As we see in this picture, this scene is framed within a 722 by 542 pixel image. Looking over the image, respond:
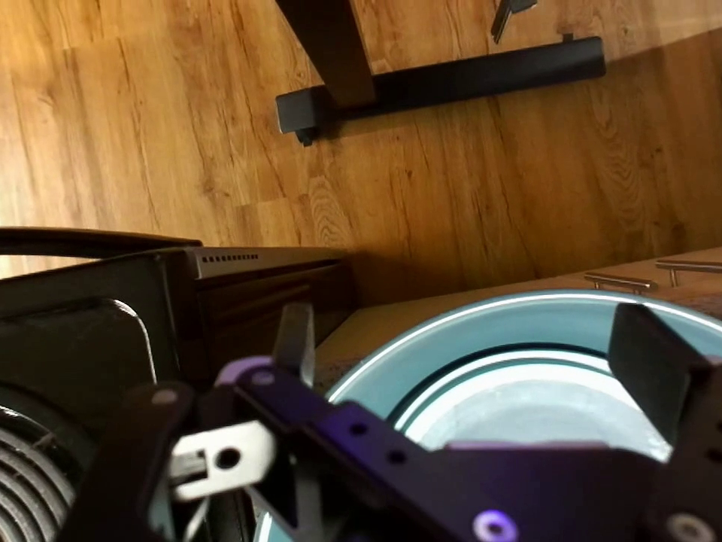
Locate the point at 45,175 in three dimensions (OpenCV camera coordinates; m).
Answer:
(-0.732, -0.221, 1.284)

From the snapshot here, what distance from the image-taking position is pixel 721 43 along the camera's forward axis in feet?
3.642

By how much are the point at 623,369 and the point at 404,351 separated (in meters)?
0.112

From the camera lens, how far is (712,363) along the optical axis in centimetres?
12.5

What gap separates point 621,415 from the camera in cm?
31.9

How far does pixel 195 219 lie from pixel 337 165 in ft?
1.113

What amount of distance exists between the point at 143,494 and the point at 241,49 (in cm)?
127.1

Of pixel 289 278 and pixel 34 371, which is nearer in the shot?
pixel 34 371

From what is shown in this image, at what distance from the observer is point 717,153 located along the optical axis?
111.3 cm

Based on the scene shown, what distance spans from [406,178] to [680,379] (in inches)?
42.23

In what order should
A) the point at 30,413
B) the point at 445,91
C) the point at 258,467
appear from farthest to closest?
the point at 445,91 → the point at 30,413 → the point at 258,467

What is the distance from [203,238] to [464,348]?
103.3cm

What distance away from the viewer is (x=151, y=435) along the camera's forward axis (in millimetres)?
97

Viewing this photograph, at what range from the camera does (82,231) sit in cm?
43.7

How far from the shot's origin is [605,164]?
3.715 ft

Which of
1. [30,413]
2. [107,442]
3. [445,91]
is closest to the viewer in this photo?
[107,442]

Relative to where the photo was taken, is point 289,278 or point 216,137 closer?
point 289,278

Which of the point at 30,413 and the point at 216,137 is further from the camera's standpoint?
the point at 216,137

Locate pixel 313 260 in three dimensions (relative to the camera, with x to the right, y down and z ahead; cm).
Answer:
(-7.0, -1.6, 80.5)

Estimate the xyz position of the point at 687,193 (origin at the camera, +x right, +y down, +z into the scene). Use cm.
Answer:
(66.1, -15.6, 111.8)

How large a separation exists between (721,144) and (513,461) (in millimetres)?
1270

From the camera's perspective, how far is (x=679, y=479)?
7.8 centimetres

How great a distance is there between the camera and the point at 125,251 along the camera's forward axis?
16.81 inches
